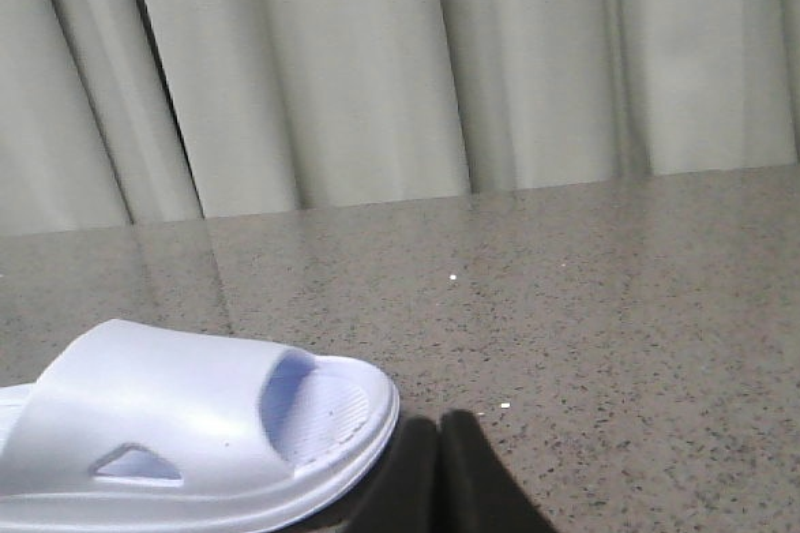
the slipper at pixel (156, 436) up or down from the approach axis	down
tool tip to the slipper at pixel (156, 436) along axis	10.0 centimetres
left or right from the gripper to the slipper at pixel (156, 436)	left
